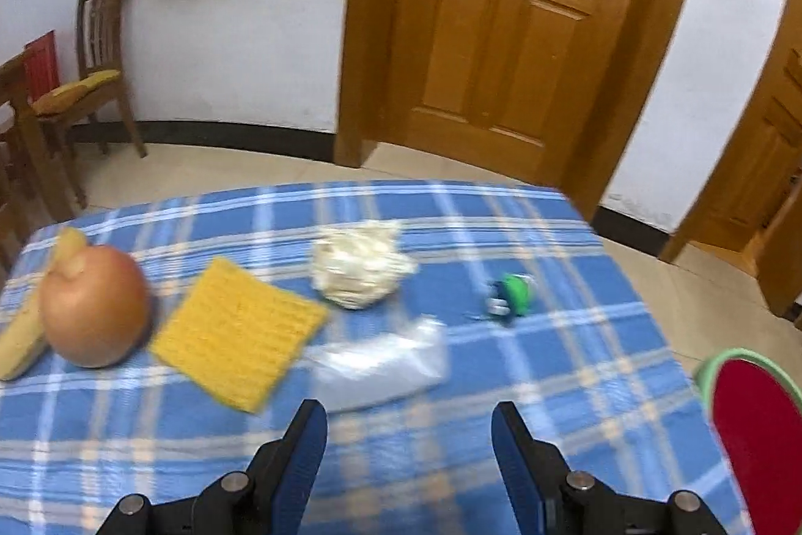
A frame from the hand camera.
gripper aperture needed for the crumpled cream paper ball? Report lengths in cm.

6

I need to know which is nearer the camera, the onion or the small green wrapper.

onion

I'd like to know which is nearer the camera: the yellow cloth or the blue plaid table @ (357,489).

blue plaid table

